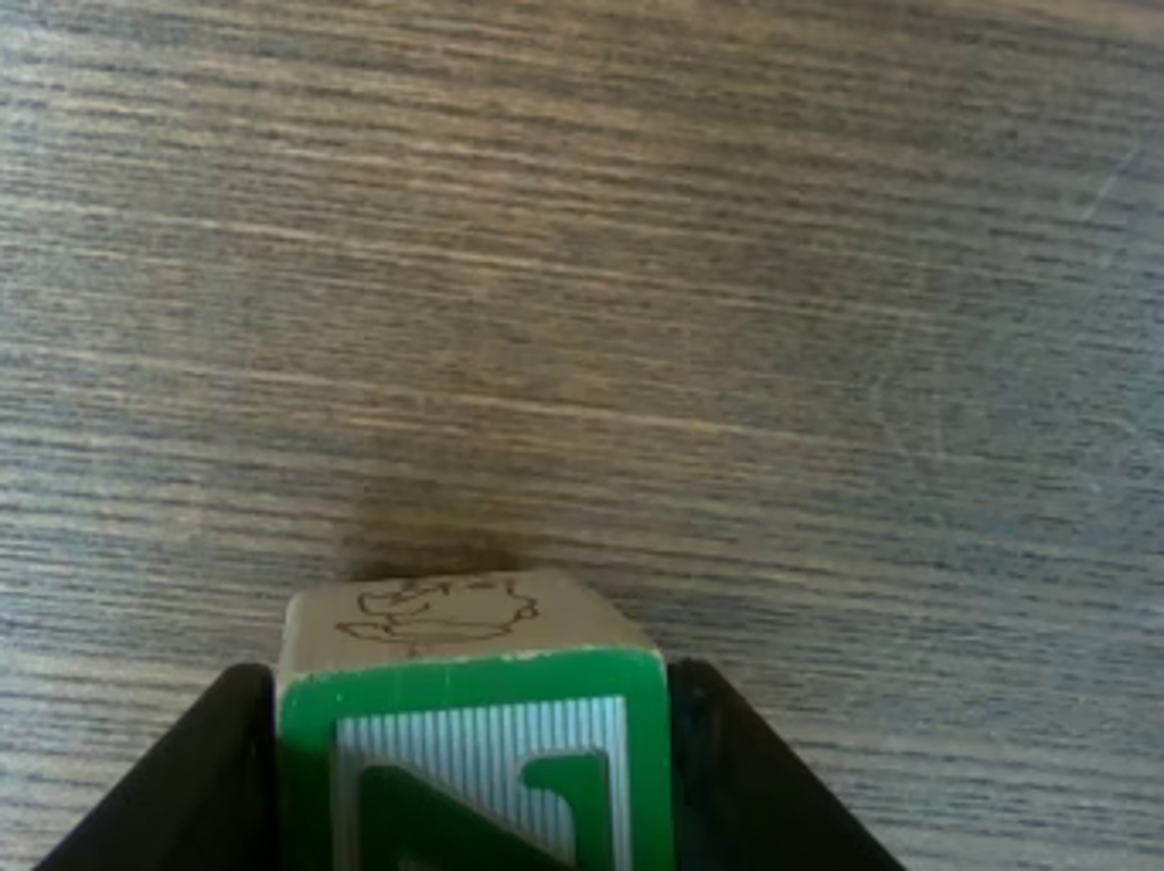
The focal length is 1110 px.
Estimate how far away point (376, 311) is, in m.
0.114
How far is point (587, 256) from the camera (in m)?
0.113
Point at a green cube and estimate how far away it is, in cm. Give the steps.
Pixel: (467, 685)
Edges: (280, 757), (668, 757)
Size in pixels = 668 − 280 = 388 px
Real size ≈ 2.8 cm
Distance from the camera = focal length × real size / size in pixels = 1110 × 2.8 / 388 = 8.0 cm
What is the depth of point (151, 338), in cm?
11.3
